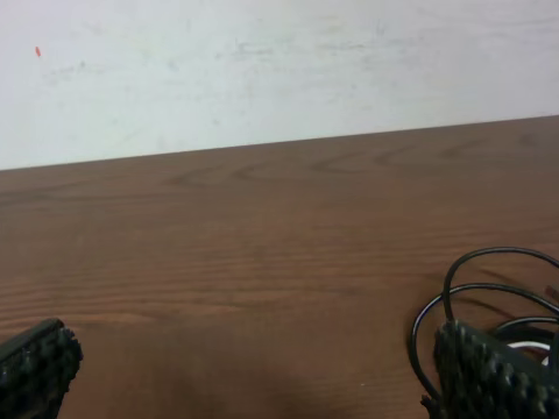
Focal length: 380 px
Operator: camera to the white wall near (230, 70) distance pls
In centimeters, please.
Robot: Around 54.7 centimeters.
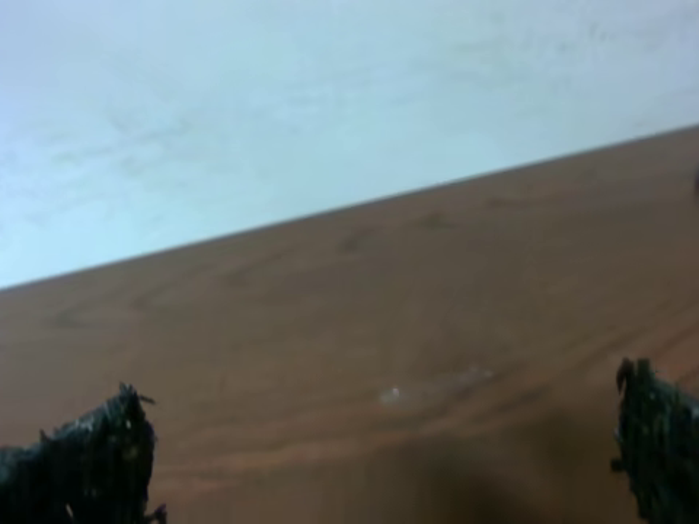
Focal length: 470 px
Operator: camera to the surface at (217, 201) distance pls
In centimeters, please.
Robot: Around 58.6 centimeters.
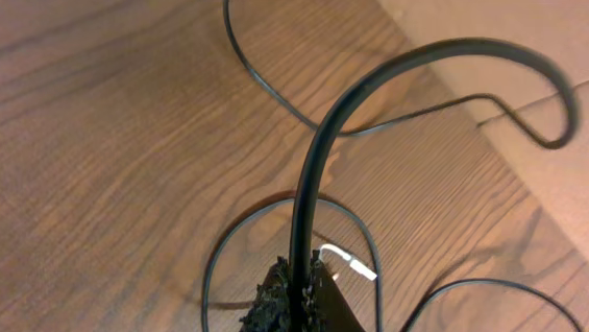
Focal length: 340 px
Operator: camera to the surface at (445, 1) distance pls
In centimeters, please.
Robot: Around 32.5 centimeters.
